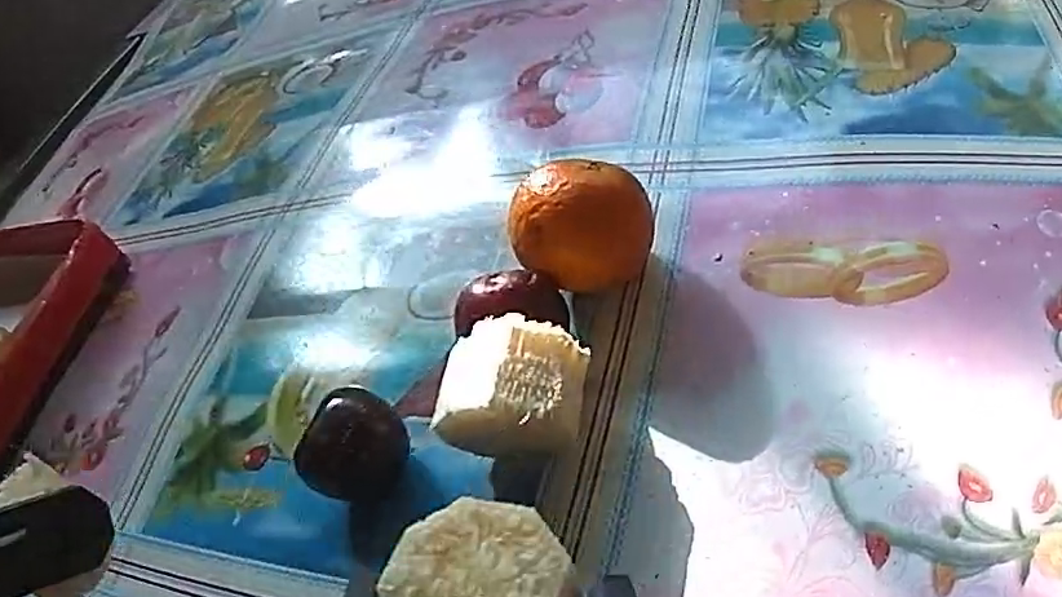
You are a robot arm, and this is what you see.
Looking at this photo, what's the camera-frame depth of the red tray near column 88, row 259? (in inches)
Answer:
11.7 inches
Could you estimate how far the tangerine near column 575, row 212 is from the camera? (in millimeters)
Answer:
185 millimeters
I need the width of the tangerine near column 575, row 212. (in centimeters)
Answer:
3.6 centimeters
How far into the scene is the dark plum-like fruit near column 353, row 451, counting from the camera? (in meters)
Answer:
0.187 meters
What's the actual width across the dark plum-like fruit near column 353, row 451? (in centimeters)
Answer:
2.6 centimeters
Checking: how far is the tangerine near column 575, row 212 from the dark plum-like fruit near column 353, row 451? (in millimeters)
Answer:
78 millimeters
